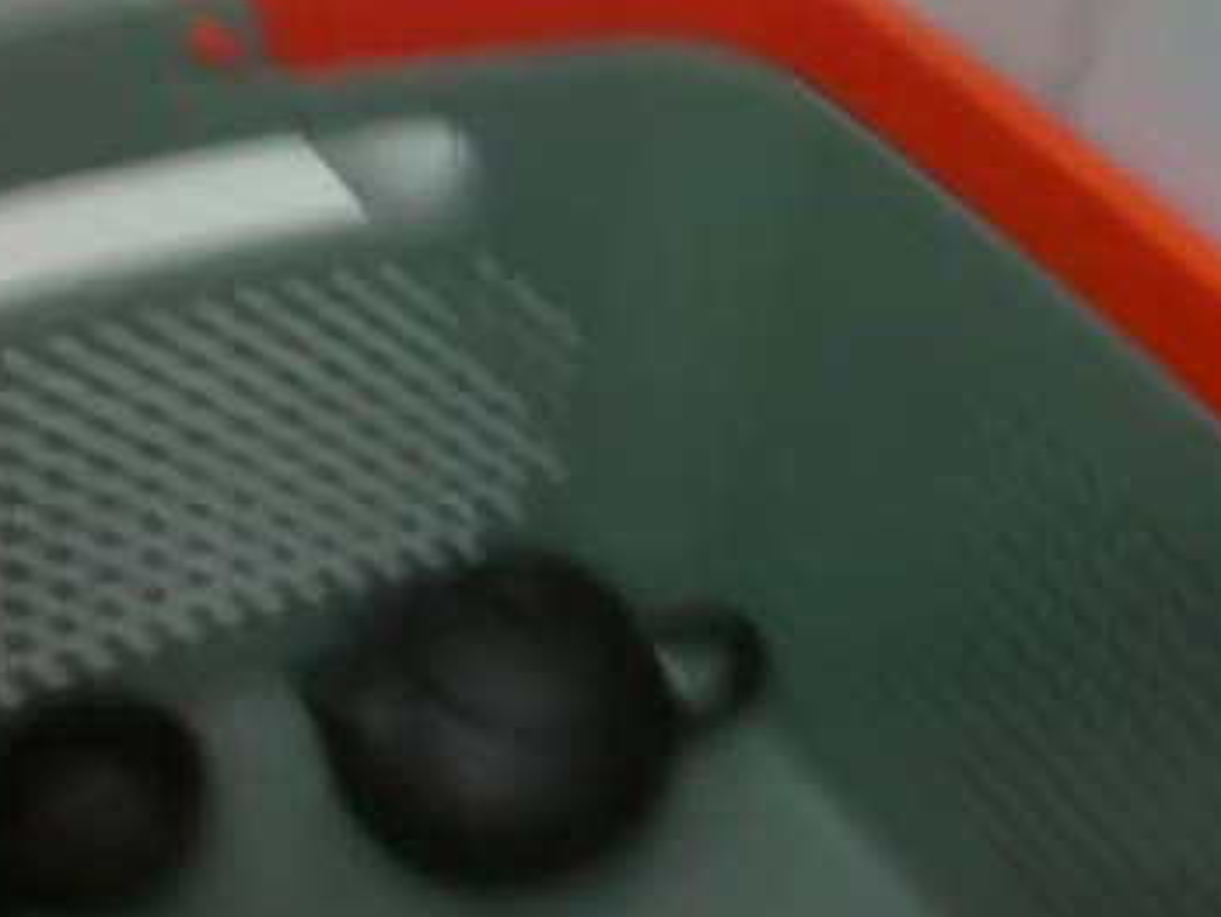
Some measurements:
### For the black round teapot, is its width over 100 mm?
no

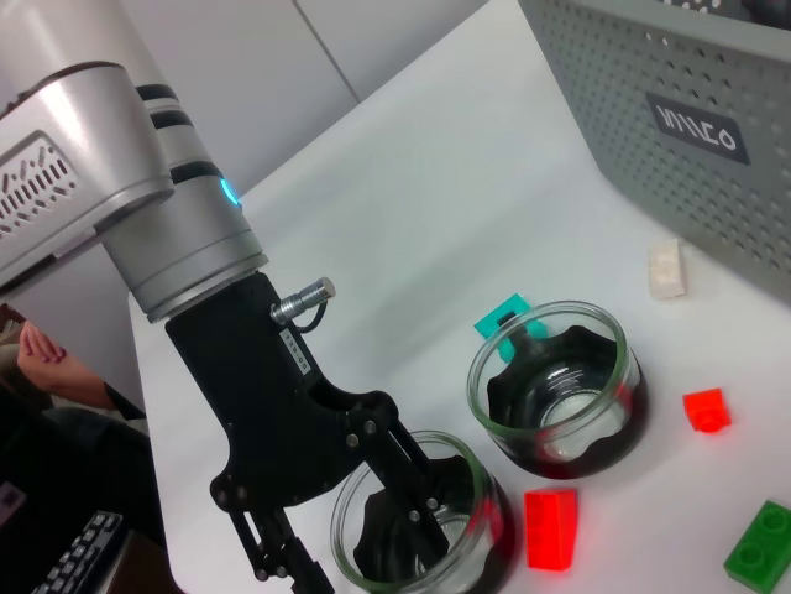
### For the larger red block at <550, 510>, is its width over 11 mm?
yes

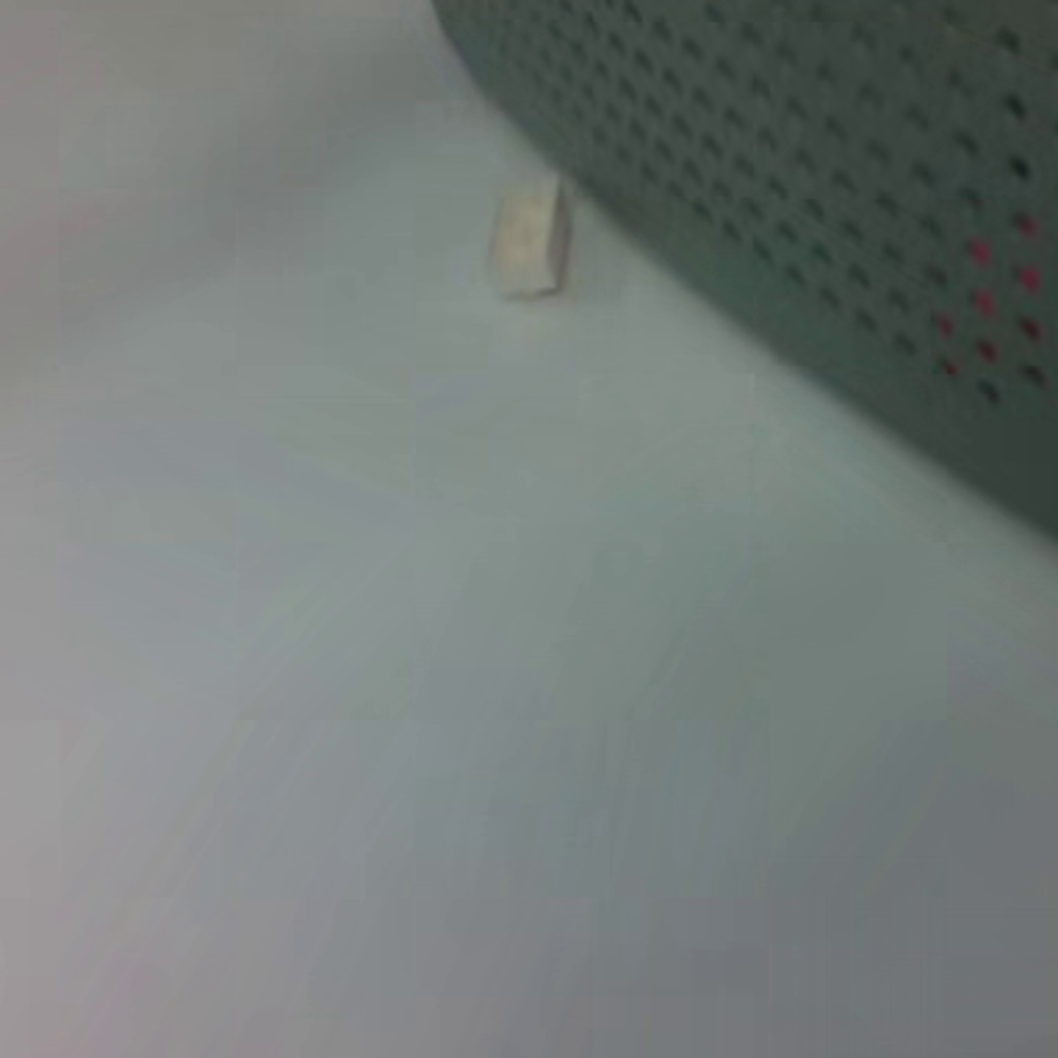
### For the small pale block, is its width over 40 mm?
no

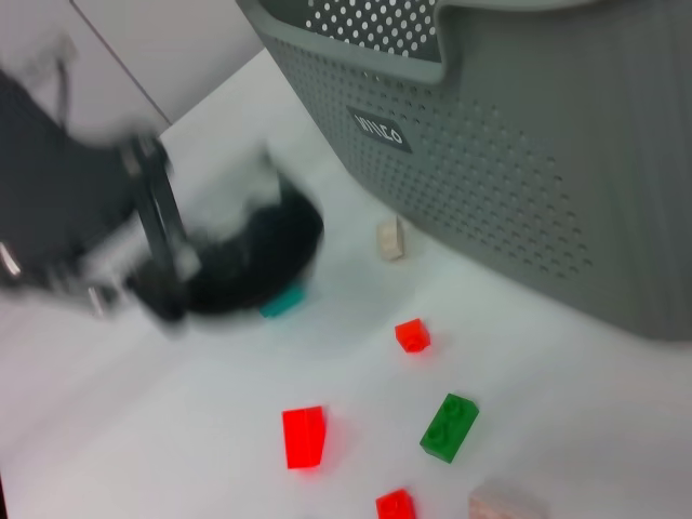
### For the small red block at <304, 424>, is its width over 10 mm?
yes

